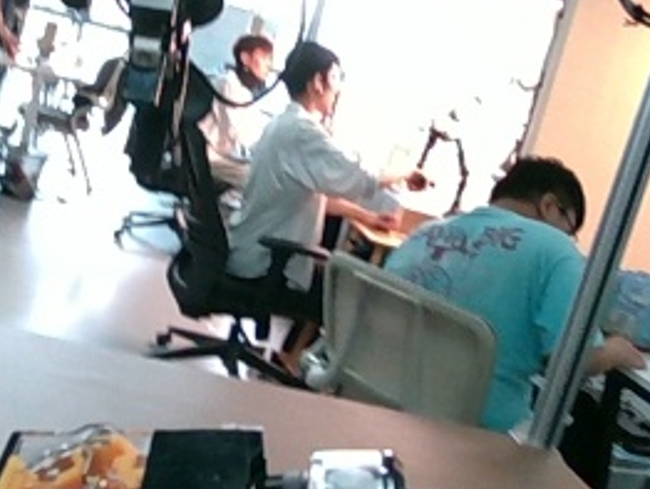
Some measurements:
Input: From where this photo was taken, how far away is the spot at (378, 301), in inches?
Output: approximately 82.5 in
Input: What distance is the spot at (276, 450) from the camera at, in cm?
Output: approximately 127.9 cm
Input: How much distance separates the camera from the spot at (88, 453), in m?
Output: approximately 0.167 m
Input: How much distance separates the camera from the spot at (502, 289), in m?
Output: approximately 2.272 m
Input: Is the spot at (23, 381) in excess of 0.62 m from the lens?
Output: yes
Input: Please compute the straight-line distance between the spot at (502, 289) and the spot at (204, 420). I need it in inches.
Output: approximately 44.8 in
